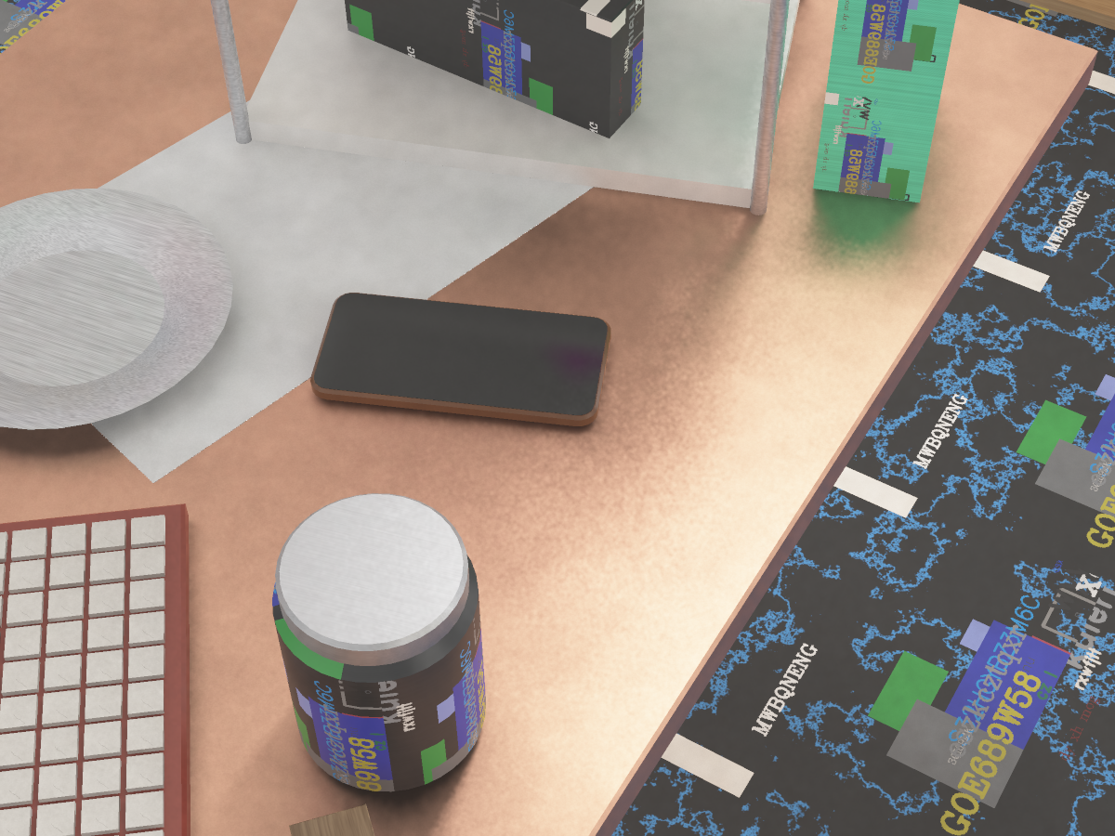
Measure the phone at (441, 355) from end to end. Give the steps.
True size ≈ 15.2 cm
Edges: (321, 343), (604, 373)
Size in the image = √((604 − 321)² + (373 − 343)²) = 285 px
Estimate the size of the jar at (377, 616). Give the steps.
True size ≈ 13.6 cm
Edges: (362, 494), (399, 790)
Size in the image = √((399 − 362)² + (790 − 494)²) = 298 px
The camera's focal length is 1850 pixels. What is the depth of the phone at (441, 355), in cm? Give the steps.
Depth = focal length × true size ÷ size in the image = 1850 × 15.2 ÷ 285 = 98.7 cm
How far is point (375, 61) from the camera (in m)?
1.129
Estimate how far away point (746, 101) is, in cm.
110.3
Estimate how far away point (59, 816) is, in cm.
80.1
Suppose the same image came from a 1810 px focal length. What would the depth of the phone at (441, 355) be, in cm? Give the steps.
Depth = focal length × true size ÷ size in the image = 1810 × 15.2 ÷ 285 = 96.5 cm
